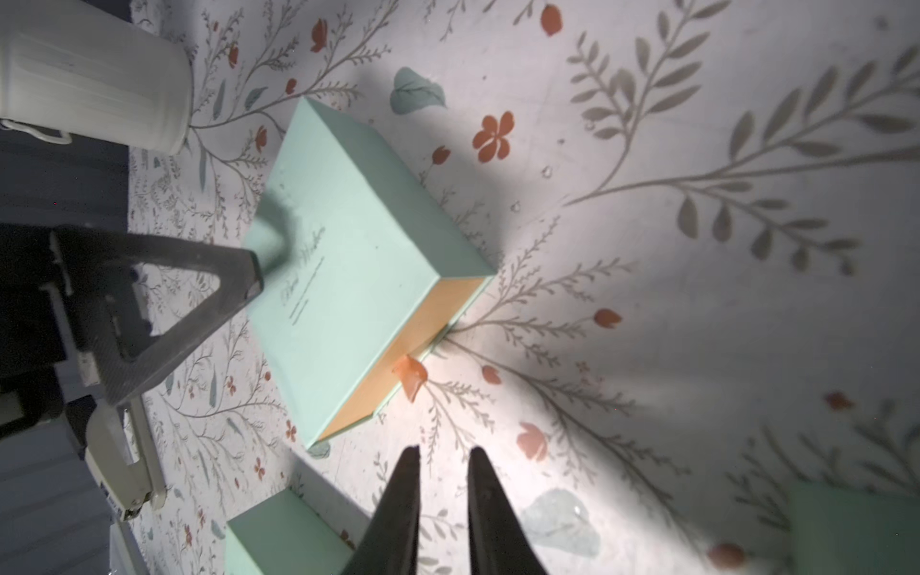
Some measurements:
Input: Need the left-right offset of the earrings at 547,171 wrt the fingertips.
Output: 1.3 inches to the right
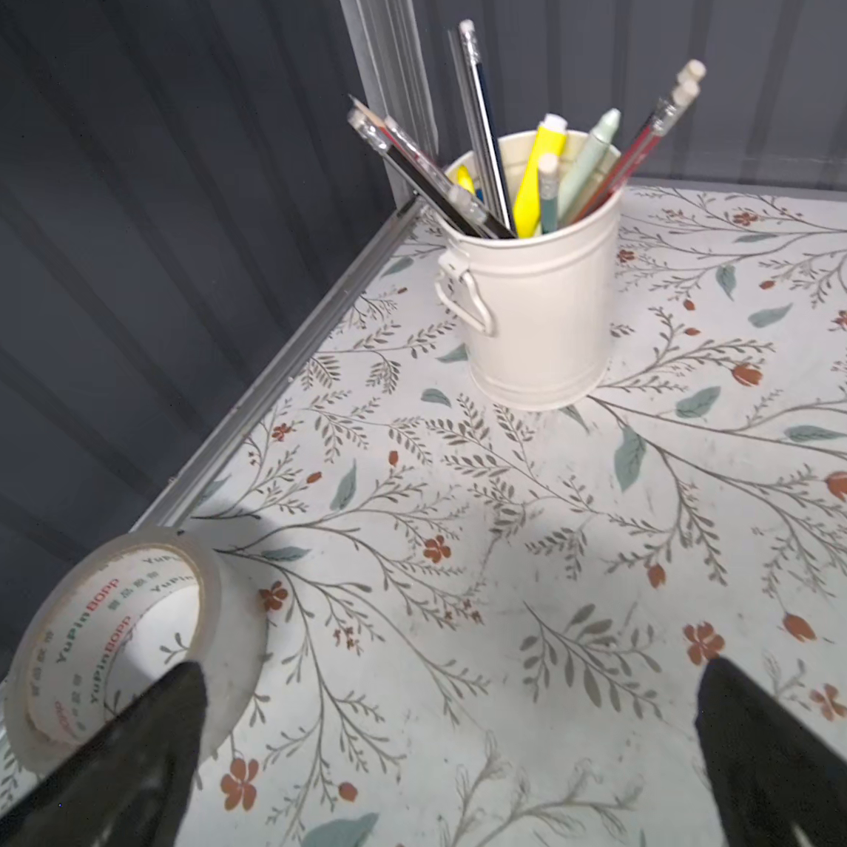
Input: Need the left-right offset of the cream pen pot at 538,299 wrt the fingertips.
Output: 1.7 inches to the right
